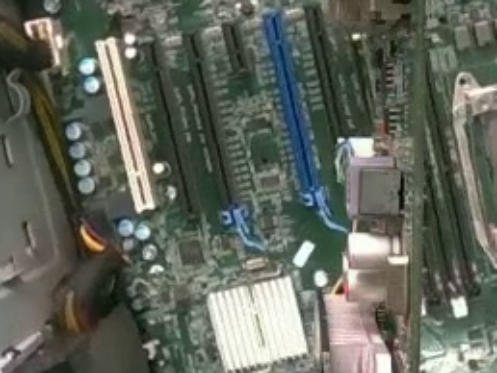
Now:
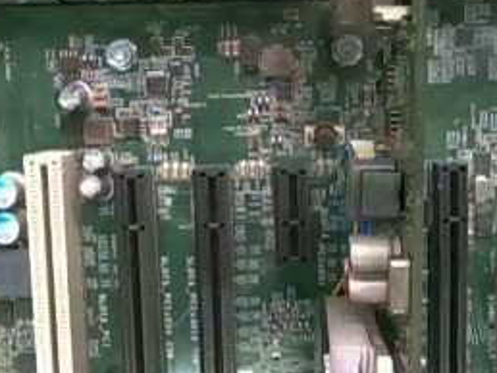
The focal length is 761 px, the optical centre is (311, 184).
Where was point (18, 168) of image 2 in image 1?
[92, 54]
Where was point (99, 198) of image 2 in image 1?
[136, 62]
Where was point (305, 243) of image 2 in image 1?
[247, 63]
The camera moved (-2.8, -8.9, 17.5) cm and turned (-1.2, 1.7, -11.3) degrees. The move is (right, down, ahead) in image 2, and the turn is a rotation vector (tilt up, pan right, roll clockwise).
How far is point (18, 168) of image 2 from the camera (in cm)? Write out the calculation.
In image 1: (92, 54)
Lens distortion: small
Corrected for the turn = (92, 54) rotated by (1.2, -1.7, 11.3) degrees = (98, -7)
Disparity in y = -7 - 168 = -175 px
Pixels from centre = -7 - 184 = -191 px
Depth = (focal length × move down - pixels from centre × move ahead) / disparity = (761 × (-8.9) - (-191) × 17.5) / (-175) = (-6772.9 - (-3342.5)) / (-175) = -3430.4 / (-175) = 19.6 cm
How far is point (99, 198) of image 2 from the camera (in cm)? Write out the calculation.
In image 1: (136, 62)
Lens distortion: small
Corrected for the turn = (136, 62) rotated by (1.2, -1.7, 11.3) degrees = (141, 10)
Disparity in y = 10 - 198 = -188 px
Pixels from centre = 10 - 184 = -174 px
Depth = (focal length × move down - pixels from centre × move ahead) / disparity = (761 × (-8.9) - (-174) × 17.5) / (-188) = (-6772.9 - (-3045)) / (-188) = -3727.9 / (-188) = 19.8 cm
